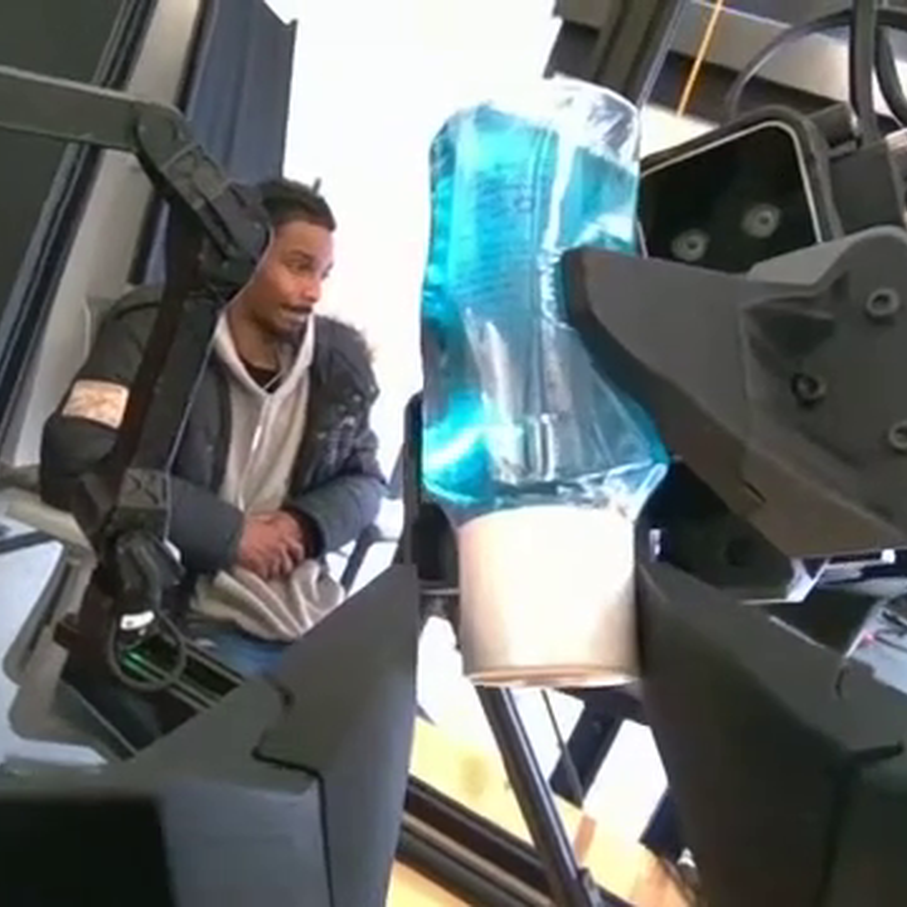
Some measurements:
In camera coordinates, the white cap @ (547, 555) has a depth of 9.5 cm.
